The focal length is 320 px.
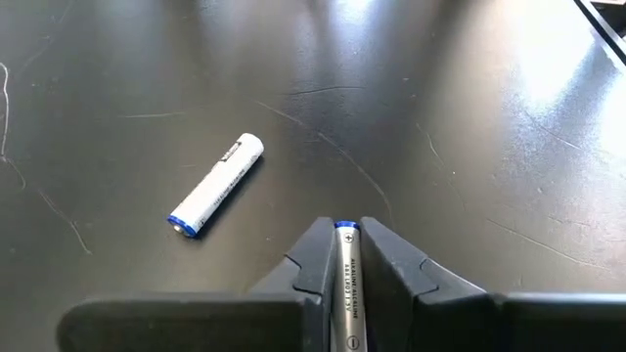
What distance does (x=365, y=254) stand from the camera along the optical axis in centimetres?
8.8

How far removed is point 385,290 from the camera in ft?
0.241

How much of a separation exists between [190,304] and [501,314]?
0.115 feet

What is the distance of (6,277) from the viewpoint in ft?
0.409

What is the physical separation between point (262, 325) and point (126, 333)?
1.5 cm

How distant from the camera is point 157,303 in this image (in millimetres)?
34

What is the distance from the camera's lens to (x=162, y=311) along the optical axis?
35 millimetres

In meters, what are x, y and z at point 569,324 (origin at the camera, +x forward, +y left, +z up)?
(0.035, -0.029, -0.016)

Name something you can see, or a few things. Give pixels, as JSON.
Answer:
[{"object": "white battery", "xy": [217, 184]}]

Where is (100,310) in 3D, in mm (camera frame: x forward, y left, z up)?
(35, 24, -15)

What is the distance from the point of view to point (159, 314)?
35 mm

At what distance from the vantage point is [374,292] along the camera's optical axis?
8.1 centimetres

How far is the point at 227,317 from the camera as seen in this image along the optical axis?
3.5 cm
